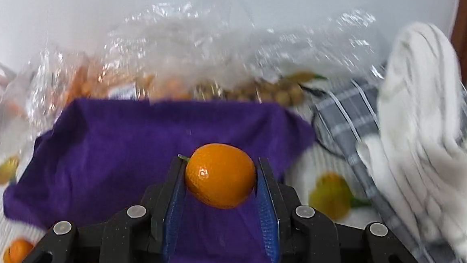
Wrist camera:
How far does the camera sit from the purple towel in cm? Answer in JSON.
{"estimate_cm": 31.6}
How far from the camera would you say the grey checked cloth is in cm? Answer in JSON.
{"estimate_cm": 28.0}
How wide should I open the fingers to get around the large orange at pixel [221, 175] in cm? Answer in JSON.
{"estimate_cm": 3.1}
